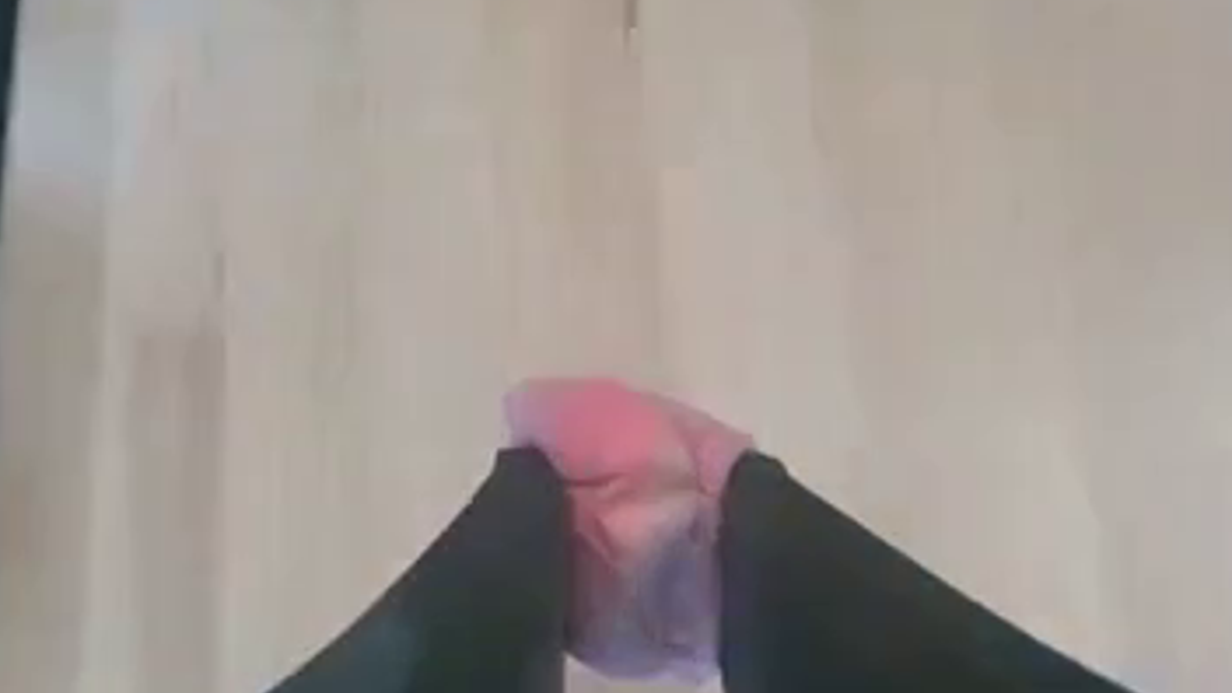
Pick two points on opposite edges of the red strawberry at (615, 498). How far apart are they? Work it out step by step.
True size ~ 2.9 cm
Endpoints: (590, 666), (633, 389)
Apparent size = sqrt((633 - 590)**2 + (666 - 389)**2) = 280 px
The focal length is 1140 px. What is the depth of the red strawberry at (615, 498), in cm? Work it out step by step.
Depth = focal length * true size / apparent size = 1140 * 2.9 / 280 = 11.8 cm
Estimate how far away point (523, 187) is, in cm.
33.6
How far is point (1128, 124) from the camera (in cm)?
29.0
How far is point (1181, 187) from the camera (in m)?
0.282
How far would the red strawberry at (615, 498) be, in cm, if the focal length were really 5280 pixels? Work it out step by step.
Depth = focal length * true size / apparent size = 5280 * 2.9 / 280 = 54.7 cm
